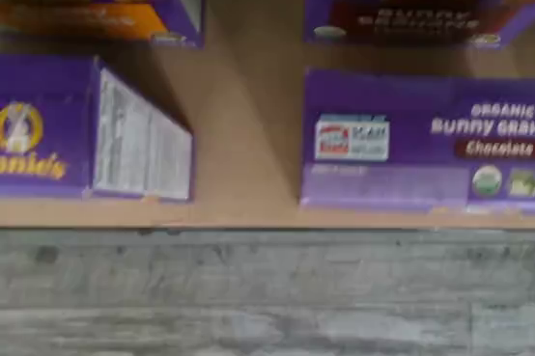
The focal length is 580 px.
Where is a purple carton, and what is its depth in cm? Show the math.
Position in the image: (82, 137)
Edge pixels: (93, 196), (97, 58)
Size in pixels = √((97 - 93)² + (196 - 58)²) = 138 px
Physical size ≈ 4.7 cm
Distance from the camera = focal length · physical size / size in pixels = 580 · 4.7 / 138 = 19.8 cm
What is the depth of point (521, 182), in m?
0.201
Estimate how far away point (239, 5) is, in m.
0.401
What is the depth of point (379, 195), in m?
0.200
